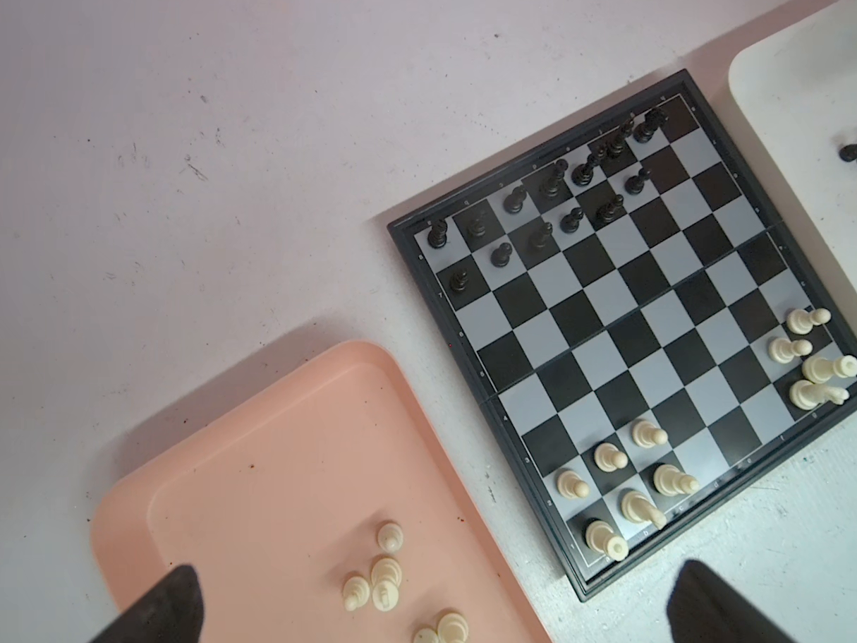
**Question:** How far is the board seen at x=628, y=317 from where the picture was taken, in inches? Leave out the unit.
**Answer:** 12.3

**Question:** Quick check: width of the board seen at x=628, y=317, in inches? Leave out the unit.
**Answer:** 9.6

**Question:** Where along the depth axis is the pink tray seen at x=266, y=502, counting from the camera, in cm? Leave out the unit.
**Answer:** 29.6

